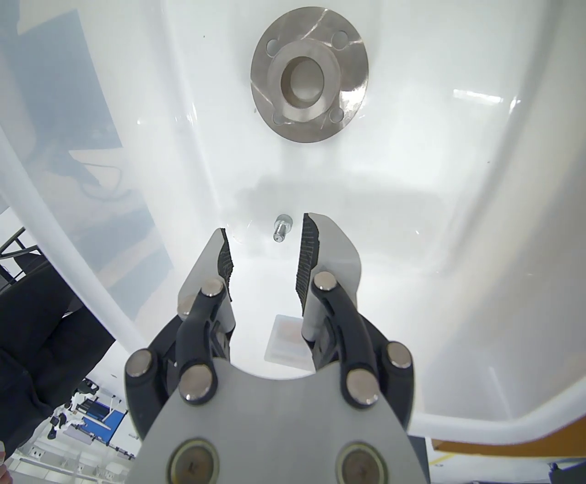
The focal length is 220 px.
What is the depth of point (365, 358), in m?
0.064
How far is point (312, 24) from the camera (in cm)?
8.7
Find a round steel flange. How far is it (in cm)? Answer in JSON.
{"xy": [309, 91], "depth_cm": 9.6}
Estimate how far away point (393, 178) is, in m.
0.129
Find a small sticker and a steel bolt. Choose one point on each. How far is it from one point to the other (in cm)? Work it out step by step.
Small sticker: at (286, 339), depth ≈ 13.6 cm
Steel bolt: at (280, 227), depth ≈ 16.1 cm
Offset across the image ≈ 7.1 cm
Depth offset = 16.1 - 13.6 = 2.5 cm
Distance = √(offset across the image² + depth offset²) = √(7.1² + 2.5²) = 7.5 cm
